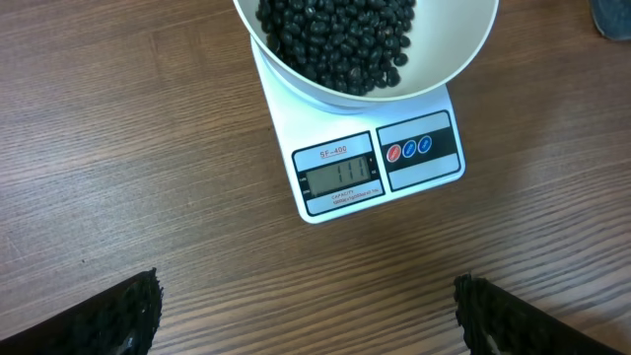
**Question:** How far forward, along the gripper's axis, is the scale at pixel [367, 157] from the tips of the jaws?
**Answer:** 175 mm

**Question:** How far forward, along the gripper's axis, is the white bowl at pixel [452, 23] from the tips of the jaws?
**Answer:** 183 mm

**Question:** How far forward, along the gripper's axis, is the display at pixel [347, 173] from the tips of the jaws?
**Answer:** 168 mm

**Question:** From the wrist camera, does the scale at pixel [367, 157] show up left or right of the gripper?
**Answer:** right

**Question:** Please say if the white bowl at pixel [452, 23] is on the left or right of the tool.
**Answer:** right

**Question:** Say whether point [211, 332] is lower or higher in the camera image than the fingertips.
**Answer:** lower

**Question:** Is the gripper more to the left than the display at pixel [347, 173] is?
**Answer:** yes

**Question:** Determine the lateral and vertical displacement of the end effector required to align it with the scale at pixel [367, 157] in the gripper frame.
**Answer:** 42 mm right, 29 mm down

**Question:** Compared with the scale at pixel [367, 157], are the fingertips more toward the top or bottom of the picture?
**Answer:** bottom

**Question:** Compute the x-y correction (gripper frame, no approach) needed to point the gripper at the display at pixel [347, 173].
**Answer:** 26 mm right, 40 mm down

